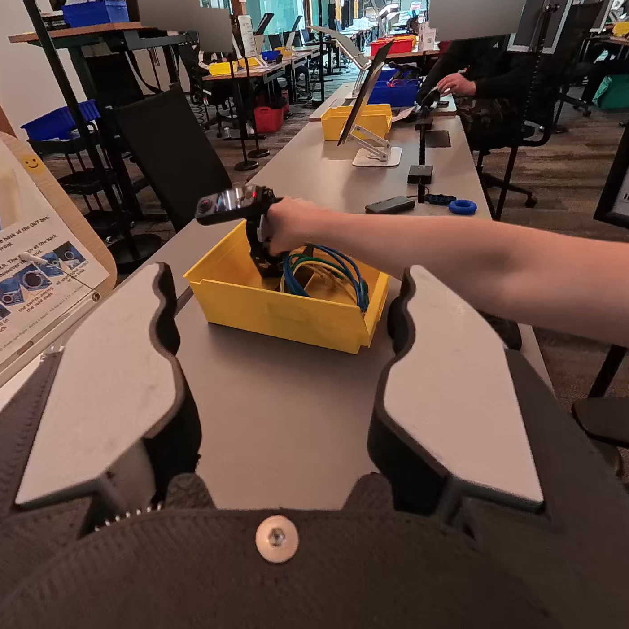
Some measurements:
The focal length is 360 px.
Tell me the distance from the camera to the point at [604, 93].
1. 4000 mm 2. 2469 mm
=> 1. 4000 mm
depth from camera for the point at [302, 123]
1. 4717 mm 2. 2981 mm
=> 1. 4717 mm
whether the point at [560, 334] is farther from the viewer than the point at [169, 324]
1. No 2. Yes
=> 2. Yes
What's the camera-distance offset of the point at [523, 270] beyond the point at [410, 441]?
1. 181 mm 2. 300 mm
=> 2. 300 mm
